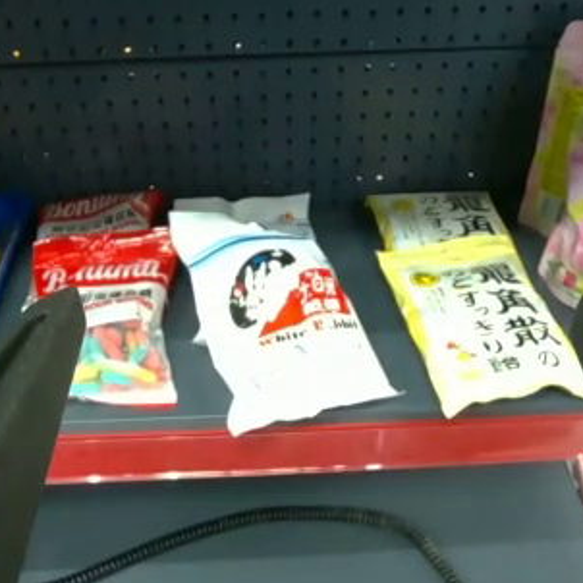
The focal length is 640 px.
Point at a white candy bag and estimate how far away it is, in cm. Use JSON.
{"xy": [296, 361], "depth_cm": 45.7}
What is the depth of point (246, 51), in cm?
53.6
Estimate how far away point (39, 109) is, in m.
0.563
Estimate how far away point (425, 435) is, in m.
0.468
